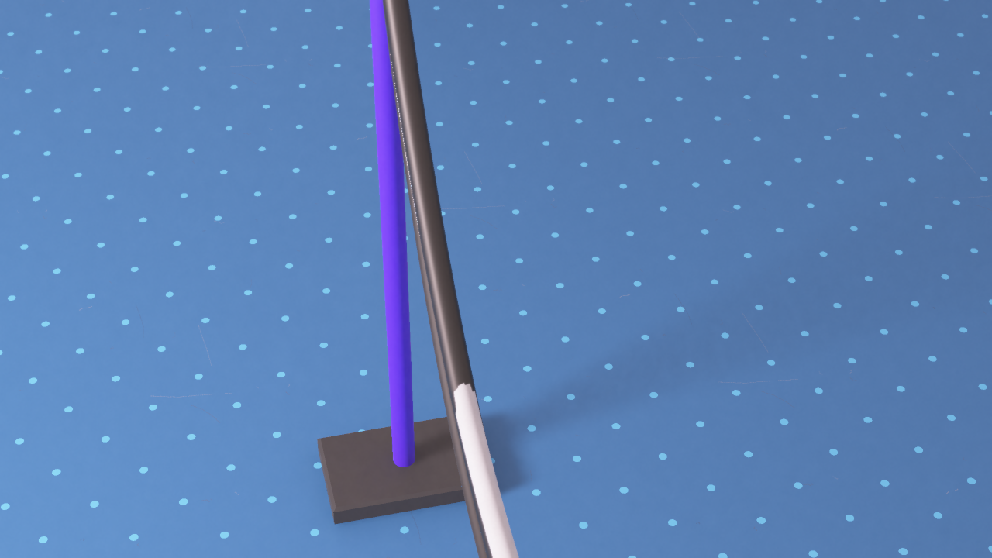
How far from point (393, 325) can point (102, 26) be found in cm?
58.6

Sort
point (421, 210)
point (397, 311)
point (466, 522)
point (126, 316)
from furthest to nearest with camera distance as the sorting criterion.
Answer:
point (126, 316) > point (466, 522) > point (397, 311) > point (421, 210)

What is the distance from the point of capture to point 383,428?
1.113 metres

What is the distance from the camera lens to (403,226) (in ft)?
3.159

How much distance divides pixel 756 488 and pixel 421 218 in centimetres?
37.0

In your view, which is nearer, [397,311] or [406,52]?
[406,52]

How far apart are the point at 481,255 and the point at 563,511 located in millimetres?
243

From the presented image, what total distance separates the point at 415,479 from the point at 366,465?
32mm

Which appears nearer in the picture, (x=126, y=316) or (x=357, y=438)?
(x=357, y=438)

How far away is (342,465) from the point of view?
1089 mm

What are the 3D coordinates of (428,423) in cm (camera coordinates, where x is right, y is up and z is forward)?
(-4.3, -9.1, 111.6)

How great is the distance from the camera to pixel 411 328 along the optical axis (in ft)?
3.945

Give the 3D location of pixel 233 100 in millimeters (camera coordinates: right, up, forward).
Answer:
(-207, 141, 1396)

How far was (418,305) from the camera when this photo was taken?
1.219 m

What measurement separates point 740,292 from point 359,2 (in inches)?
18.22

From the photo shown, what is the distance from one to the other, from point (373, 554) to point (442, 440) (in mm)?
89

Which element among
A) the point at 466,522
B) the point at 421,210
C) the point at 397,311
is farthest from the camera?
the point at 466,522

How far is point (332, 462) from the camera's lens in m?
1.091

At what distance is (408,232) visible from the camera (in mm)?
1277

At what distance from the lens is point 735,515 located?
1.080 metres

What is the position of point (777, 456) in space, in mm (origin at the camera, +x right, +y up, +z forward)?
(178, -112, 1117)

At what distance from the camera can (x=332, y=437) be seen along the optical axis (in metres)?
1.106
